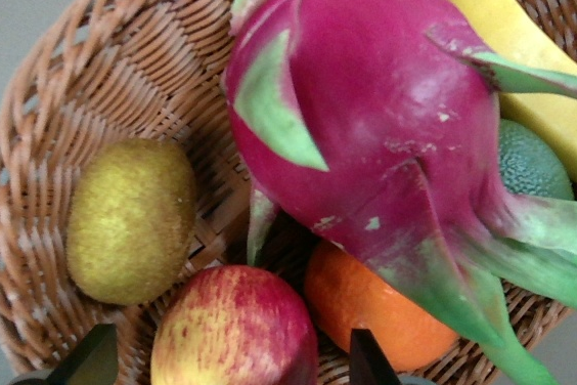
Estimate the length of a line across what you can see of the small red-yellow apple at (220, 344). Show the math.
Actual size ~ 6.8 cm
Opposite edges: (157, 331), (317, 365)
Apparent size = sqrt((317 - 157)**2 + (365 - 331)**2) = 164 px
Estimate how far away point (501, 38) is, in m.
0.19
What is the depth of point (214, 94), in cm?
20.6
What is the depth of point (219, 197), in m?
0.21
